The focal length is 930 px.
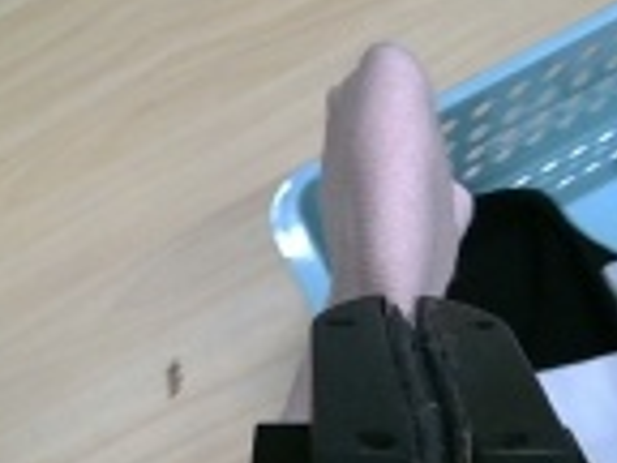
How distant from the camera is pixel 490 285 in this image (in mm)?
375

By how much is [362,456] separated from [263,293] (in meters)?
0.312

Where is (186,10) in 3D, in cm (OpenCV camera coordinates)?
(-5.7, -10.2, 44.8)

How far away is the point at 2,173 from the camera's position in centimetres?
42.4

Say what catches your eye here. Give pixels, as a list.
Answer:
- pink sock (387,182)

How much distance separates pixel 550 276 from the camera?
36.8cm

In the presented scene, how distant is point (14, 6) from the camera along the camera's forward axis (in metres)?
0.457

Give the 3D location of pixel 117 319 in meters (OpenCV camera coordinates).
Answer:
(-0.081, 0.038, 0.393)

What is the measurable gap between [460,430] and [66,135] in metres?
0.368

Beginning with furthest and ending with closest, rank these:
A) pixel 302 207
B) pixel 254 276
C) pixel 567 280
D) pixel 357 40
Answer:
pixel 357 40, pixel 254 276, pixel 567 280, pixel 302 207

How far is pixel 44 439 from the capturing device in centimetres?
37.6

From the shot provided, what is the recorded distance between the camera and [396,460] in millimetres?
81

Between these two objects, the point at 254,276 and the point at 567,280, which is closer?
the point at 567,280

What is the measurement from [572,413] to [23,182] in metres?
0.255

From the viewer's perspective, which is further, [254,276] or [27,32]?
[27,32]

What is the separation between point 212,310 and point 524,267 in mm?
130

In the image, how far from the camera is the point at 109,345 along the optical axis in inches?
15.33

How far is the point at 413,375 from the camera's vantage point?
0.107m
